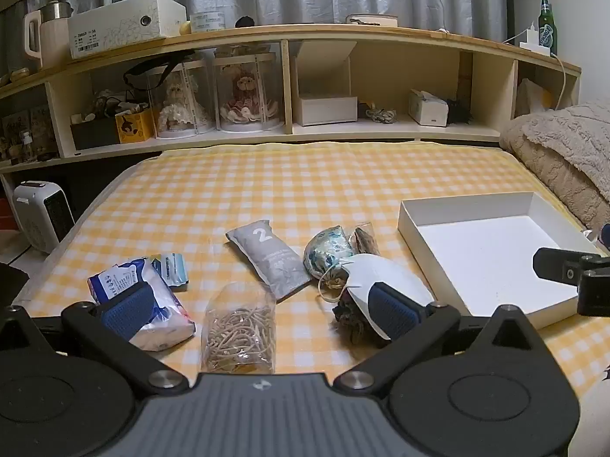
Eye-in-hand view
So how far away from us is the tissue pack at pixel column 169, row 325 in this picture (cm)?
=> About 32.1 cm.
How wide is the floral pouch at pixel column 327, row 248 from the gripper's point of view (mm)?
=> About 68 mm.
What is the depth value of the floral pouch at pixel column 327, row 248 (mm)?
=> About 423 mm.
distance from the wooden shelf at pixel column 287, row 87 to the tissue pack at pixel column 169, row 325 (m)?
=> About 0.660 m.
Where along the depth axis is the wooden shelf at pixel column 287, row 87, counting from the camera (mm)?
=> About 789 mm.
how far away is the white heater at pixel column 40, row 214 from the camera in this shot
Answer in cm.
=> About 76.8 cm.
